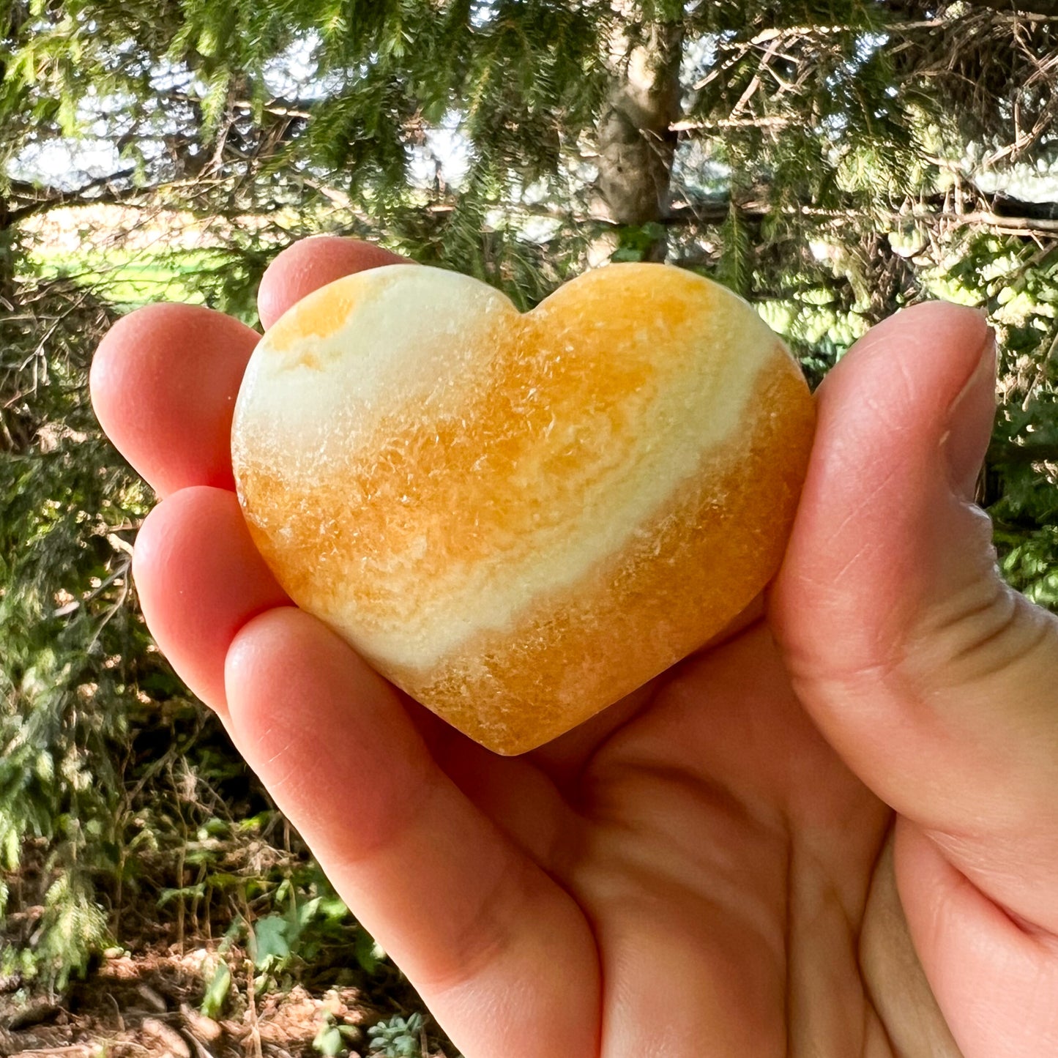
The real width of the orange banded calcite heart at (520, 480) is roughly 2.5 inches.
